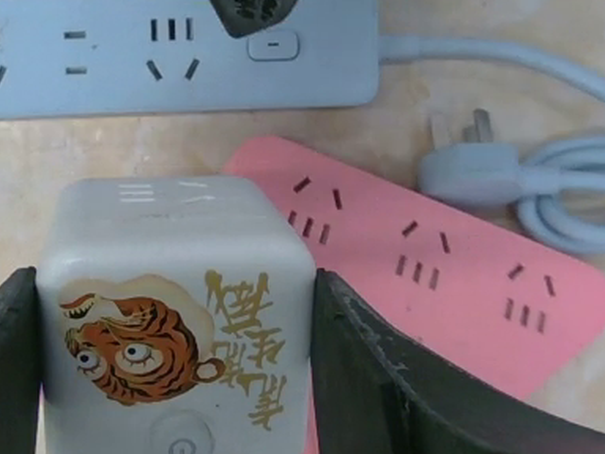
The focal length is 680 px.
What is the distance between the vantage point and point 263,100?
0.799 feet

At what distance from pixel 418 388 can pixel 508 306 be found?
6.84 inches

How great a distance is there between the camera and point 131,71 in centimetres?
23.6

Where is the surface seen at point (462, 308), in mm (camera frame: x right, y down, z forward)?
(54, 28, 249)

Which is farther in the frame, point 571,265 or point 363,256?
point 571,265

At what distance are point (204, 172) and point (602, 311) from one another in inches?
6.14

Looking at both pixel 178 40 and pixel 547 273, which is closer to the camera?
pixel 178 40

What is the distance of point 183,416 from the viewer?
0.451 feet

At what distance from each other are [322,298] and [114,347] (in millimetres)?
41

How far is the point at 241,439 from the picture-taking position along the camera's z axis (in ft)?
0.469

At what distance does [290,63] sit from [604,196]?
0.142m

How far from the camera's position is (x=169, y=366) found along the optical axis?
133mm

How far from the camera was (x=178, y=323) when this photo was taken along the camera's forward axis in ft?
0.430

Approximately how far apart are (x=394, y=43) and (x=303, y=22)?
37 millimetres

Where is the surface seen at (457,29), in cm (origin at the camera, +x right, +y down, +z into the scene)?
(6.0, -7.9, 27.8)

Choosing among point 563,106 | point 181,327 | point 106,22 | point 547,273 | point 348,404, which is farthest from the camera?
point 563,106

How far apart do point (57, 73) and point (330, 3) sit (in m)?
0.101

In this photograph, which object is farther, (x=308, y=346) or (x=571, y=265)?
(x=571, y=265)

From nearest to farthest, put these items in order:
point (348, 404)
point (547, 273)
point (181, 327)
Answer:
point (348, 404) → point (181, 327) → point (547, 273)

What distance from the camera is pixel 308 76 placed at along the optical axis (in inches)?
9.63

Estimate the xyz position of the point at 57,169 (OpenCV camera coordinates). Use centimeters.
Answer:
(-9.9, -2.3, 26.4)

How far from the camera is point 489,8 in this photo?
0.279m

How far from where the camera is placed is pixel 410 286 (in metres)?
0.246
